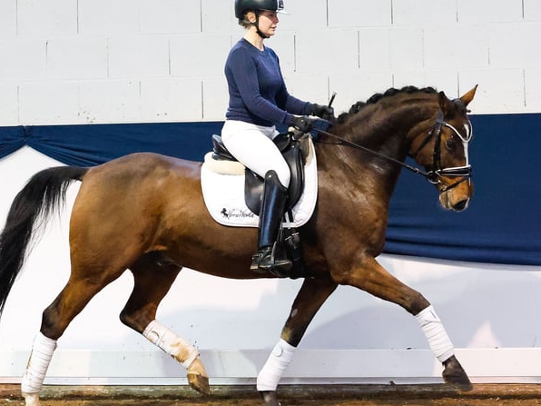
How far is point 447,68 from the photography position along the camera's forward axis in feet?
39.3

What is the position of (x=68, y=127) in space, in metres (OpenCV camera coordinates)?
(-1.39, -0.52, 12.28)

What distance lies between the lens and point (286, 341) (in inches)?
393

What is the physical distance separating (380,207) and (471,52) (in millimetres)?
2816

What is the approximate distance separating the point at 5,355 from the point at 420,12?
357 centimetres

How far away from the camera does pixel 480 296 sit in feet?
38.9

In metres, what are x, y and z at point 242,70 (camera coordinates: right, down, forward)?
(-0.15, -0.70, 9.36)

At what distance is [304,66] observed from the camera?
1216 centimetres

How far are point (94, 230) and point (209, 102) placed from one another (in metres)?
2.77

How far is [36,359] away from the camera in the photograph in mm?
9856

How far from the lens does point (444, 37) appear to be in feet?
39.3

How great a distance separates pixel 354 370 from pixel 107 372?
158 centimetres

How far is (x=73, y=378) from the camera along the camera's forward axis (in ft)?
39.3

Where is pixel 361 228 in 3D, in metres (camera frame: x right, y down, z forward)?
(0.48, 0.13, 9.37)

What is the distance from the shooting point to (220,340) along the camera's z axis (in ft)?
39.9

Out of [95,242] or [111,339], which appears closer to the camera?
[95,242]

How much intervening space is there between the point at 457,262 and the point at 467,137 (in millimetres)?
2667

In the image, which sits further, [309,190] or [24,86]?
[24,86]

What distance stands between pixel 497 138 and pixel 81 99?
116 inches

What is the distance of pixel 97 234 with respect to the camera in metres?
9.70

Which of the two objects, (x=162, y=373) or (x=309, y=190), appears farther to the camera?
(x=162, y=373)
